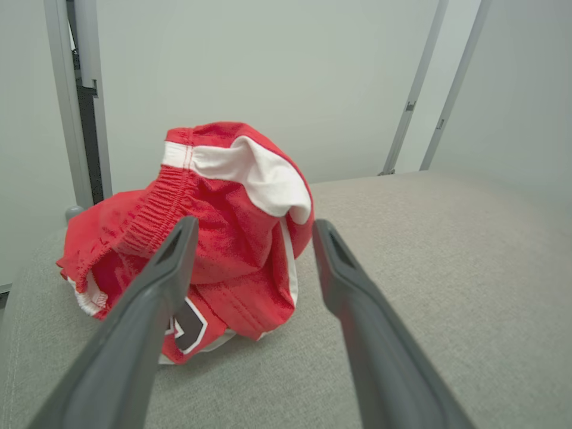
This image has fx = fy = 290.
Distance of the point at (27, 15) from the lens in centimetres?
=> Approx. 40.9 cm
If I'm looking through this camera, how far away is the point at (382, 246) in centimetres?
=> Approx. 40.0 cm
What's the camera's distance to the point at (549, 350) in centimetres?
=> Approx. 29.6 cm
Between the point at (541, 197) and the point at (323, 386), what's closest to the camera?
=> The point at (323, 386)
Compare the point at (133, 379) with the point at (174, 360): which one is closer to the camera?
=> The point at (133, 379)
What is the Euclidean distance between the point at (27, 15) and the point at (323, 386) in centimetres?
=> Approx. 65.7 cm
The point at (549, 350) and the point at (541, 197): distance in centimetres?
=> Approx. 59.6 cm
